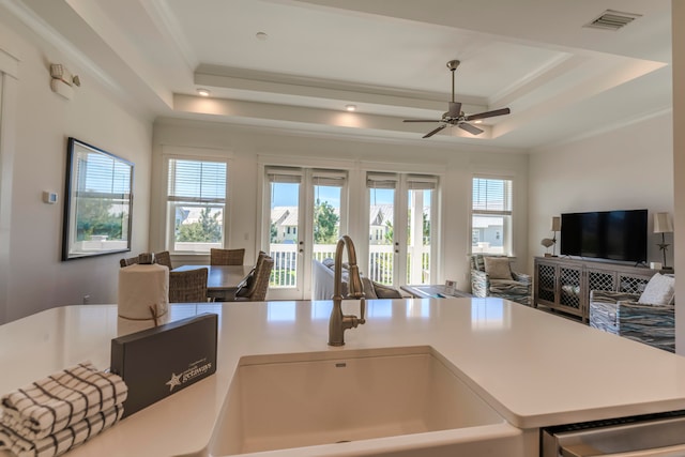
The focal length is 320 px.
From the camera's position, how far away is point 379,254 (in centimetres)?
565

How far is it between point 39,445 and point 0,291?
107 inches

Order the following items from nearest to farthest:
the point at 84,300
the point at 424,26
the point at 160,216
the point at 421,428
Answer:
1. the point at 421,428
2. the point at 424,26
3. the point at 84,300
4. the point at 160,216

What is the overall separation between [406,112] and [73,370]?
16.0 feet

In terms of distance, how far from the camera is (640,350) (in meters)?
1.03

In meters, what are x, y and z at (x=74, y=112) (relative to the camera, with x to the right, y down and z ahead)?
(-2.53, -1.09, 3.03)

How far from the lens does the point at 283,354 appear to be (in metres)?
0.94

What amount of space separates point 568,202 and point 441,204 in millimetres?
1981

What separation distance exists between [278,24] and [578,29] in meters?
2.53

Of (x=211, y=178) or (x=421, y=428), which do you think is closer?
(x=421, y=428)

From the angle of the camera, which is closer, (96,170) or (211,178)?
(96,170)

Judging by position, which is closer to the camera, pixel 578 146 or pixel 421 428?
pixel 421 428

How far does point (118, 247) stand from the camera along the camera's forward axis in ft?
12.6

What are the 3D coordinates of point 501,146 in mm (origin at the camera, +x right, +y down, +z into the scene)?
(2848, -1477, 5754)

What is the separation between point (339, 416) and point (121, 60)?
3614 millimetres

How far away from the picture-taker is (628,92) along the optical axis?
3521mm

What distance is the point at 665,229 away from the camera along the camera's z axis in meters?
3.60

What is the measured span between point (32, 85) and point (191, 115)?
206cm

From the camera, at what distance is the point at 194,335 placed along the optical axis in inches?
29.4

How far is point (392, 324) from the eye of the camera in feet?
4.09

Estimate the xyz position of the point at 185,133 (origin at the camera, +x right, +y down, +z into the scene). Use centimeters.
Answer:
(-238, -145, 487)

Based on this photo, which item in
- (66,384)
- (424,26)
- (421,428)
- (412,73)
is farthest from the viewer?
(412,73)

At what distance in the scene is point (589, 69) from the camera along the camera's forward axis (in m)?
3.53
